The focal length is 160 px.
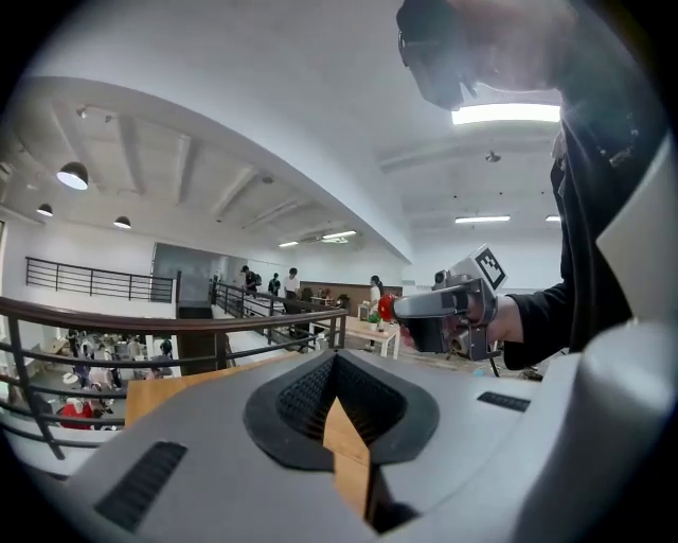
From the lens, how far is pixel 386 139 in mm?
1328

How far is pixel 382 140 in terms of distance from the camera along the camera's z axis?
4.423 feet

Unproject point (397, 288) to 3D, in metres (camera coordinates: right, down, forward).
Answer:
(1.203, 0.262, 3.119)

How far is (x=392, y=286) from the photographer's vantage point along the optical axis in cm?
318.4

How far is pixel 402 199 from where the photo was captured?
2.281 metres

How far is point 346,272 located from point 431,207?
7.166 ft

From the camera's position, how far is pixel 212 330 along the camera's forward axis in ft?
1.896

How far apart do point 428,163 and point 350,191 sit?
1.180 meters

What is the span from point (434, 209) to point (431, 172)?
0.840m

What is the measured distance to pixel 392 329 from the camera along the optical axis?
1480mm

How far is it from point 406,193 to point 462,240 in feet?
5.034

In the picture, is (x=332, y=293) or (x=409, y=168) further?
(x=332, y=293)

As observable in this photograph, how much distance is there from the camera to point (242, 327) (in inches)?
26.46

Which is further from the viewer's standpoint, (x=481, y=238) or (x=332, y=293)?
(x=332, y=293)

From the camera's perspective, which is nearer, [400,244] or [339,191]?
[339,191]

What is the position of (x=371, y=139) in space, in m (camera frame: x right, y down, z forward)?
(0.346, -1.424, 1.360)

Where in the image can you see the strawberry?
(387, 309)

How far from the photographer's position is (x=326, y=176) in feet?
3.283
